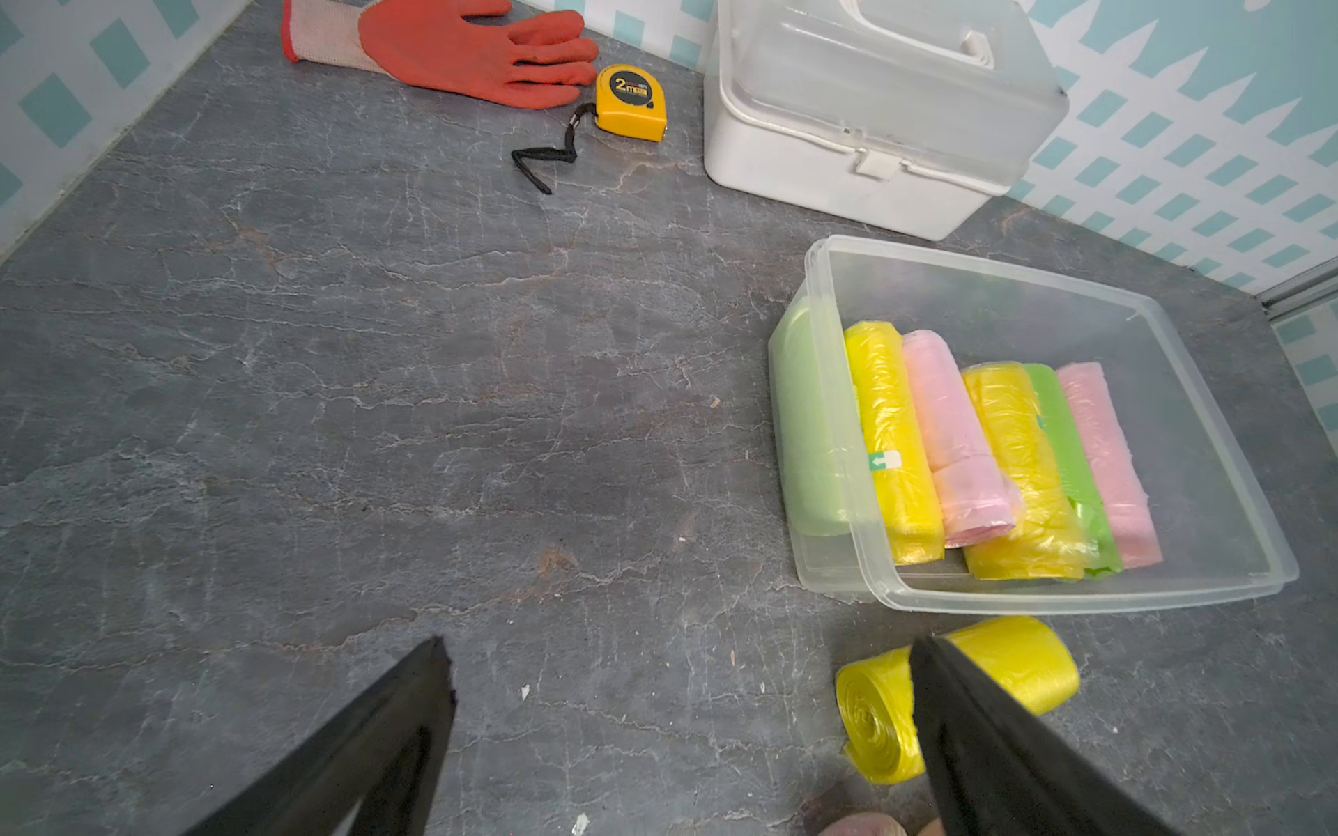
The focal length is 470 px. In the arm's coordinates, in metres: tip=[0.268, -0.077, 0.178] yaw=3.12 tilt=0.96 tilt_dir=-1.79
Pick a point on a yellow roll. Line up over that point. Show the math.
Yellow roll: at (903, 480)
Going straight down, the gripper lands at: (588, 662)
Offset right in the picture ≈ 0.174 m
Offset up in the picture ≈ 0.090 m
Picture right, in the arm's axes = (cos(yaw), sin(yaw)) = (cos(3.12), sin(3.12)) = (-1.000, 0.022)
Picture up, in the arm's axes = (-sin(yaw), cos(yaw)) = (-0.022, -1.000)
Move = offset right × picture right + offset up × picture up = 0.174 × (-1.000, 0.022) + 0.090 × (-0.022, -1.000) = (-0.176, -0.086) m
New position = tip + move = (0.268, -0.077) + (-0.176, -0.086) = (0.092, -0.163) m
Distance to move = √((-0.176)² + (-0.086)²) = 0.196 m
Lined up already (within 0.02 m)? 0.196 ≥ 0.02, so no
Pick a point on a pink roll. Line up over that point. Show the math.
Pink roll: at (1080, 375)
Going straight down, the gripper lands at: (588, 662)
Offset right in the picture ≈ 0.361 m
Offset up in the picture ≈ 0.185 m
Picture right, in the arm's axes = (cos(yaw), sin(yaw)) = (cos(3.12), sin(3.12)) = (-1.000, 0.022)
Picture up, in the arm's axes = (-sin(yaw), cos(yaw)) = (-0.022, -1.000)
Move = offset right × picture right + offset up × picture up = 0.361 × (-1.000, 0.022) + 0.185 × (-0.022, -1.000) = (-0.365, -0.177) m
New position = tip + move = (0.268, -0.077) + (-0.365, -0.177) = (-0.097, -0.254) m
Distance to move = √((-0.365)² + (-0.177)²) = 0.406 m
Lined up already (within 0.02 m)? 0.406 ≥ 0.02, so no
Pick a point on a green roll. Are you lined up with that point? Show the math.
Green roll: at (1056, 419)
Going straight down, the gripper lands at: (588, 662)
Offset right in the picture ≈ 0.316 m
Offset up in the picture ≈ 0.144 m
Picture right, in the arm's axes = (cos(yaw), sin(yaw)) = (cos(3.12), sin(3.12)) = (-1.000, 0.022)
Picture up, in the arm's axes = (-sin(yaw), cos(yaw)) = (-0.022, -1.000)
Move = offset right × picture right + offset up × picture up = 0.316 × (-1.000, 0.022) + 0.144 × (-0.022, -1.000) = (-0.319, -0.137) m
New position = tip + move = (0.268, -0.077) + (-0.319, -0.137) = (-0.051, -0.214) m
Distance to move = √((-0.319)² + (-0.137)²) = 0.347 m
Lined up (within 0.02 m)? 0.347 ≥ 0.02, so no
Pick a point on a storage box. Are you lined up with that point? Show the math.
Storage box: at (1005, 311)
Going straight down, the gripper lands at: (588, 662)
Offset right in the picture ≈ 0.278 m
Offset up in the picture ≈ 0.212 m
Picture right, in the arm's axes = (cos(yaw), sin(yaw)) = (cos(3.12), sin(3.12)) = (-1.000, 0.022)
Picture up, in the arm's axes = (-sin(yaw), cos(yaw)) = (-0.022, -1.000)
Move = offset right × picture right + offset up × picture up = 0.278 × (-1.000, 0.022) + 0.212 × (-0.022, -1.000) = (-0.283, -0.206) m
New position = tip + move = (0.268, -0.077) + (-0.283, -0.206) = (-0.015, -0.283) m
Distance to move = √((-0.283)² + (-0.206)²) = 0.350 m
Lined up (within 0.02 m)? 0.350 ≥ 0.02, so no
